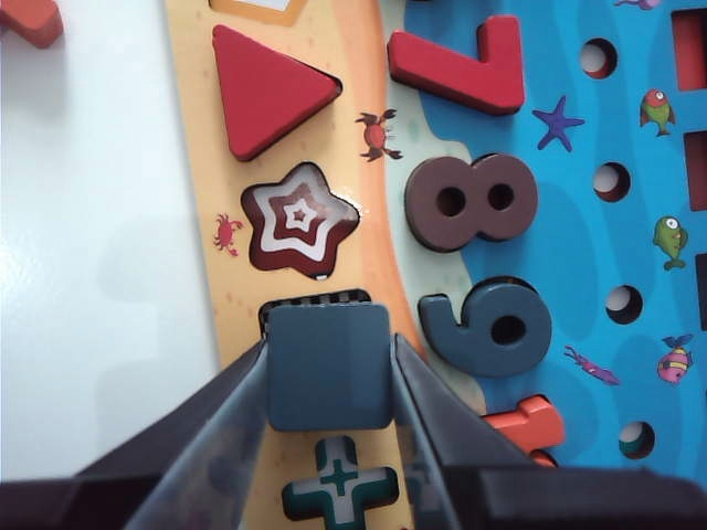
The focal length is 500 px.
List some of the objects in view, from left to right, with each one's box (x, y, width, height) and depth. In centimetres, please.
1. red triangle block: [213, 25, 128, 136], 13.8 cm
2. red block: [388, 15, 137, 100], 14.4 cm
3. brown number eight: [405, 155, 133, 97], 14.9 cm
4. red block: [484, 395, 80, 59], 15.1 cm

